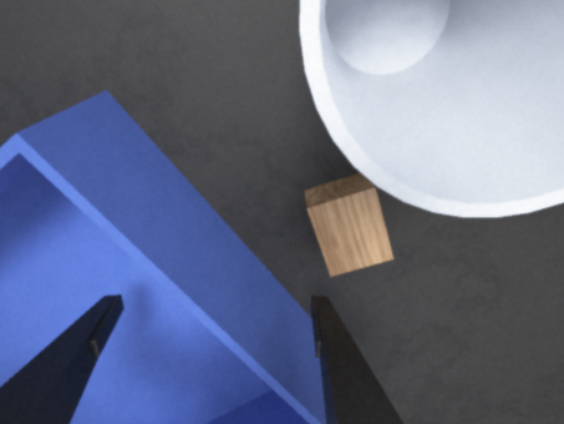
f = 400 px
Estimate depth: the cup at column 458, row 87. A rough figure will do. Roughly 13 centimetres
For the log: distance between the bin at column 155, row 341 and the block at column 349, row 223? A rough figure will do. Roughly 13 centimetres
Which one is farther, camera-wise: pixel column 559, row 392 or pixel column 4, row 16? Pixel column 559, row 392
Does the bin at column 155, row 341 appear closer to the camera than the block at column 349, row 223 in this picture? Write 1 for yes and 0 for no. 0
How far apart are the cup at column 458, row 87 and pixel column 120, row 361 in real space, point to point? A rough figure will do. Roughly 22 centimetres
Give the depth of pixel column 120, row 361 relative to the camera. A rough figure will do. Roughly 23 centimetres
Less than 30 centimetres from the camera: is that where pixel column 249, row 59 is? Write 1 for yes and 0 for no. 1
